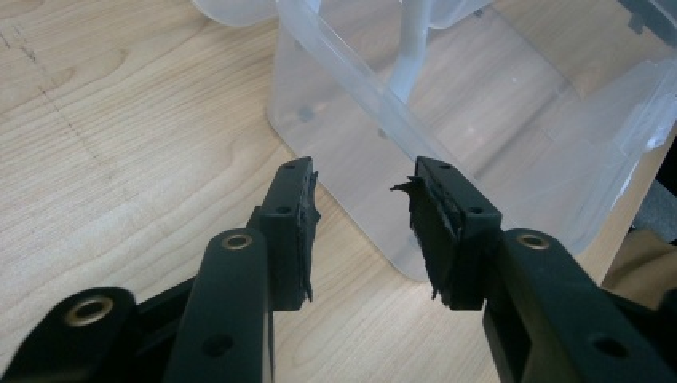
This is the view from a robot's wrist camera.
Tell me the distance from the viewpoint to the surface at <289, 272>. It's 8.3 cm away.
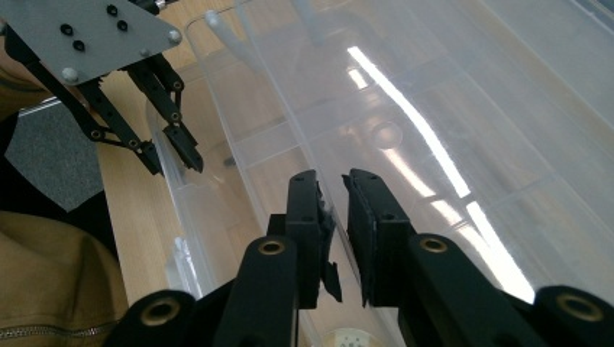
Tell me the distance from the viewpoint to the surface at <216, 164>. It's 32.6 cm away.
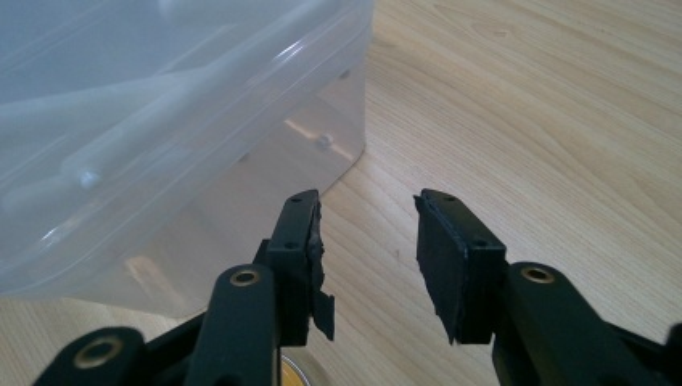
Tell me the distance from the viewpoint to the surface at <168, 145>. It's 11.1 cm away.
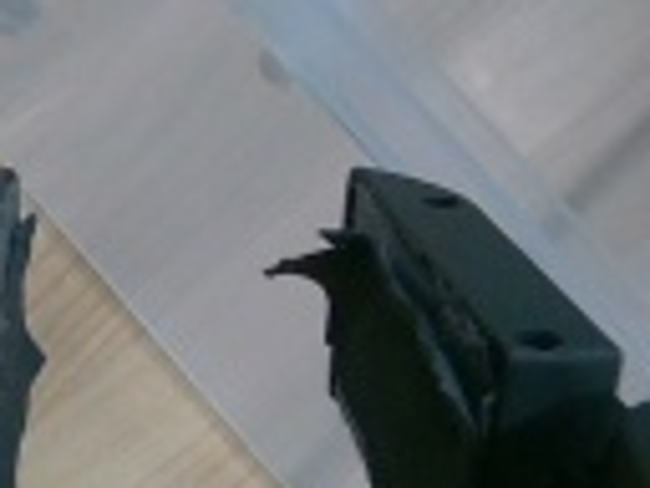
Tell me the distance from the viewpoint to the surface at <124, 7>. It's 18.0 cm away.
